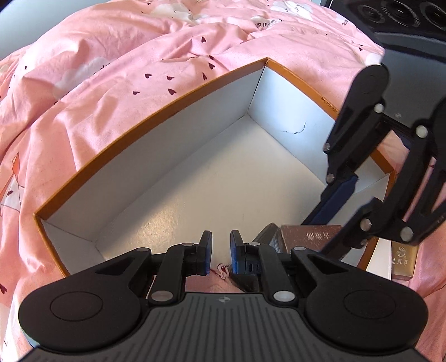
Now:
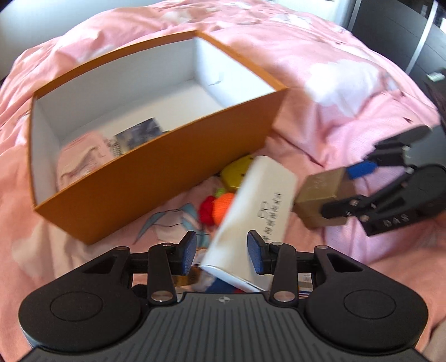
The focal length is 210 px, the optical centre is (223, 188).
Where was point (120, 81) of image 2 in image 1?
[171, 144]
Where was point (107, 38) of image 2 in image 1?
[93, 48]
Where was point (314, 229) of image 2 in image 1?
hidden
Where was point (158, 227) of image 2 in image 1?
hidden
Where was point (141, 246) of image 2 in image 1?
hidden
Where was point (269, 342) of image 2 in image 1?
on the gripper
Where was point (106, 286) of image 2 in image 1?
on the gripper
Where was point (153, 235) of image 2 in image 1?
hidden
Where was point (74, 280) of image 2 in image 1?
on the gripper
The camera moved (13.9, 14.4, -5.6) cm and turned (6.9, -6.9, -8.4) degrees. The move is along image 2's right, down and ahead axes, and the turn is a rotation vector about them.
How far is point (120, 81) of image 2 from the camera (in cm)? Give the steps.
Same point in image 1: (171, 144)
Lens distortion: too large to triangulate
Depth by eye ≈ 26.8 cm
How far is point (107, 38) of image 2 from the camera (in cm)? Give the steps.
Same point in image 1: (93, 48)
Lens distortion: too large to triangulate
Depth by eye ≈ 39.1 cm
